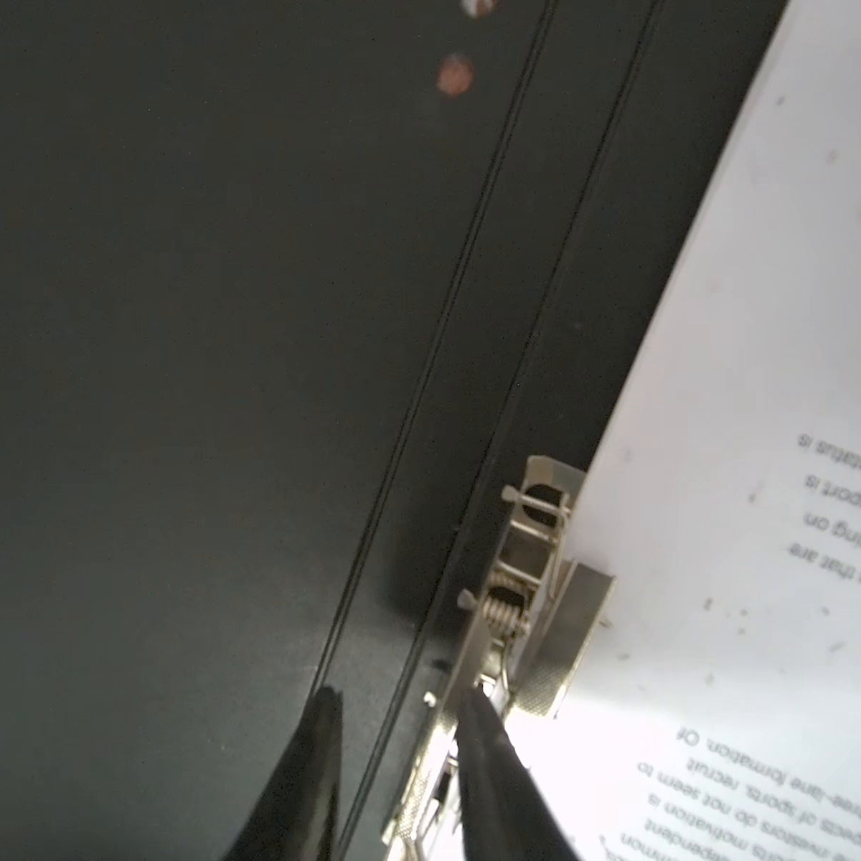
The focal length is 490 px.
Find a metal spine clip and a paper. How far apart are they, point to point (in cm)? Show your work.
Metal spine clip: pixel (538, 602), depth ≈ 11.0 cm
Paper: pixel (835, 692), depth ≈ 10.0 cm
Gap in the image plane ≈ 6.0 cm
Depth gap = 11.0 - 10.0 = 1.0 cm
Total distance = √(gap in the image plane² + depth gap²) = √(6.0² + 1.0²) = 6.1 cm
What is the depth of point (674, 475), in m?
0.10
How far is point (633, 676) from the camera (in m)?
0.11
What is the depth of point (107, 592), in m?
0.13
